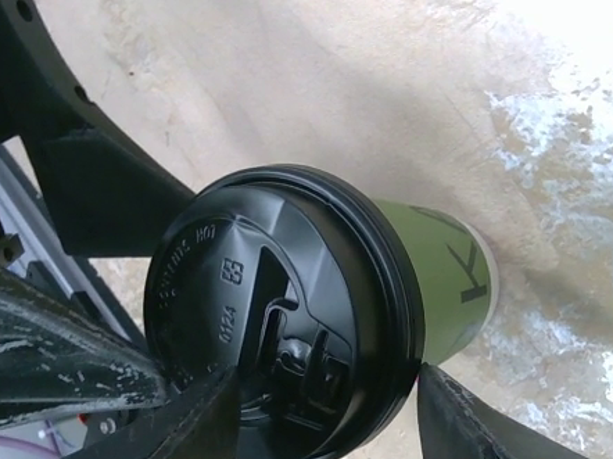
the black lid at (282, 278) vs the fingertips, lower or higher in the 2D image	higher
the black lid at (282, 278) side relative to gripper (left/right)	left
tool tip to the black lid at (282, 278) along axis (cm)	1.5
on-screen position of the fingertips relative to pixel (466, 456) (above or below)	above
